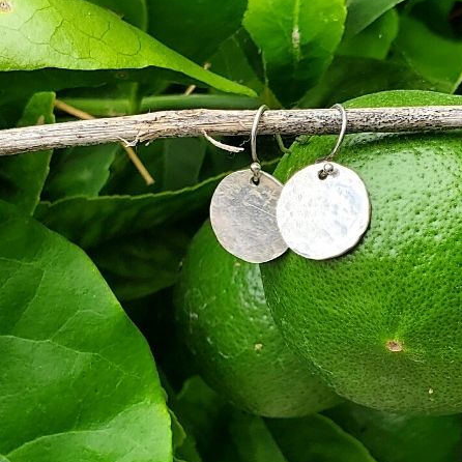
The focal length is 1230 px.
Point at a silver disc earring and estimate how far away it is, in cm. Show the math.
Pixel: (249, 209)
Opposite edges: (253, 263), (257, 110)
Size in the image = sqrt((257 - 253)^2 + (263 - 110)^2) = 153 px
Real size: about 2.8 cm
Distance from the camera = focal length * real size / size in the image = 1230 * 2.8 / 153 = 22.5 cm
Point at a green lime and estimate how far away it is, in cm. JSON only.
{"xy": [439, 268], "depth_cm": 20.9}
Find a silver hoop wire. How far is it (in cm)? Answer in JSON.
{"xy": [341, 131], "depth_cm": 21.1}
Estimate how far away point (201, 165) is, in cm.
29.9
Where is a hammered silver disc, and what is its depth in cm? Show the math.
Pixel: (323, 211)
Opposite edges: (291, 249), (356, 174)
Size in the image = sqrt((356 - 291)^2 + (249 - 174)^2) = 99 px
Real size: about 1.7 cm
Distance from the camera = focal length * real size / size in the image = 1230 * 1.7 / 99 = 21.1 cm
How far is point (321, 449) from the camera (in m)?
0.30
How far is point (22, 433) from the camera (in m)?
0.23
